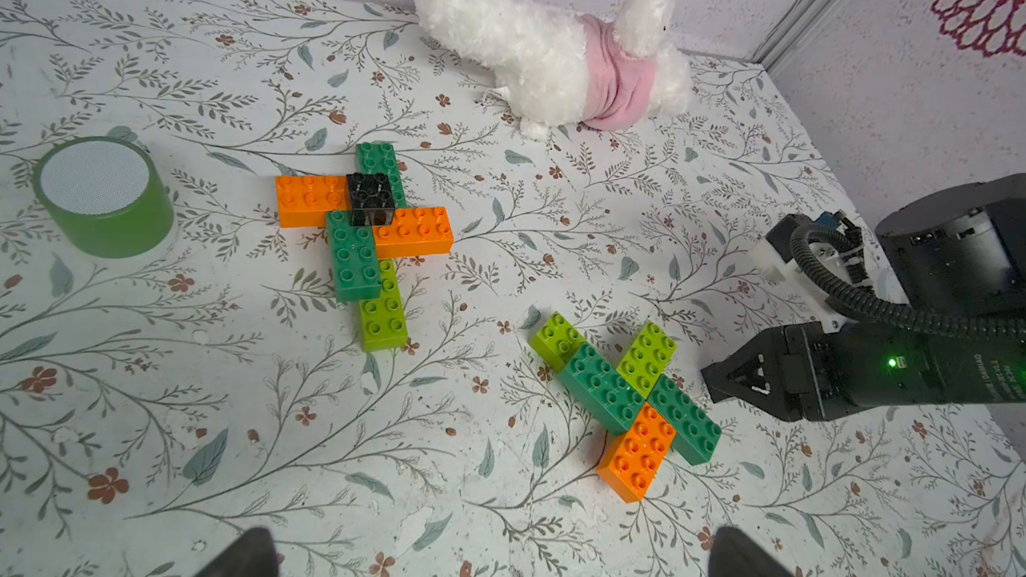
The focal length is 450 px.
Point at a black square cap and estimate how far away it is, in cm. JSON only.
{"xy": [367, 197], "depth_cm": 33.6}
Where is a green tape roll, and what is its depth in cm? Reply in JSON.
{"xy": [101, 202], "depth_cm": 27.1}
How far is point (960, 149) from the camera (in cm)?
59.8
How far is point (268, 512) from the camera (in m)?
0.28
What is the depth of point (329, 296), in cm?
35.4
